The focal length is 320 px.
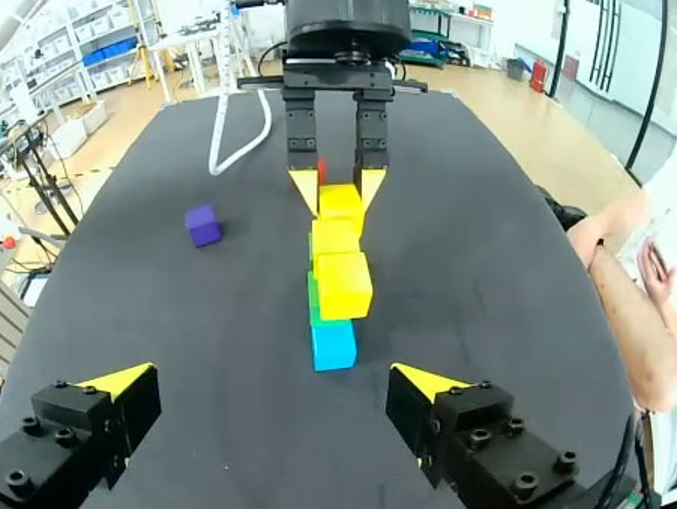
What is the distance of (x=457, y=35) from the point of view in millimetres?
3618

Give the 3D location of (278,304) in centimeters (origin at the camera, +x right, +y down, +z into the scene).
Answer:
(-5.3, 4.4, 27.6)

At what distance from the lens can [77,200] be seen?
1553 millimetres

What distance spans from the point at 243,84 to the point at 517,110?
349.9 centimetres

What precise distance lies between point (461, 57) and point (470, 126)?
433.0 cm

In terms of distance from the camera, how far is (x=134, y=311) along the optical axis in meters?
0.26

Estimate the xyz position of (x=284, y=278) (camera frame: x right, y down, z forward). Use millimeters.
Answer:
(-50, 23, 295)

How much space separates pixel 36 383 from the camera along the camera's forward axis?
0.610 feet

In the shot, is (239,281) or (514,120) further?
(514,120)

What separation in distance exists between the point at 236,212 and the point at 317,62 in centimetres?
21.2

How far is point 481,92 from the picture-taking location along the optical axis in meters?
2.94

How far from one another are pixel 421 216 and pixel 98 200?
17.82 inches

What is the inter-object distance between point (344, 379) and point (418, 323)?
0.268ft

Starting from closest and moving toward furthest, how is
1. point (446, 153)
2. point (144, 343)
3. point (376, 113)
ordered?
point (376, 113) < point (144, 343) < point (446, 153)

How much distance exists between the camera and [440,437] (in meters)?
0.07

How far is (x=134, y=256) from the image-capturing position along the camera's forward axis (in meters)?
0.30

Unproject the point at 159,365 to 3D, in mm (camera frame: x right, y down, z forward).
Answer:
(-148, 96, 226)

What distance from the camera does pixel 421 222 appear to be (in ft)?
1.16

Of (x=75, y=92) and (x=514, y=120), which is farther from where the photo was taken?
(x=75, y=92)

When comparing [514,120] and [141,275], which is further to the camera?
[514,120]

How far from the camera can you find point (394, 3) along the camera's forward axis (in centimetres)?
14.0

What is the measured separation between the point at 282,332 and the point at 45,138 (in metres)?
1.69

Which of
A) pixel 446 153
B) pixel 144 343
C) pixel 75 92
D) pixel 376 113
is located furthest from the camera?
pixel 75 92
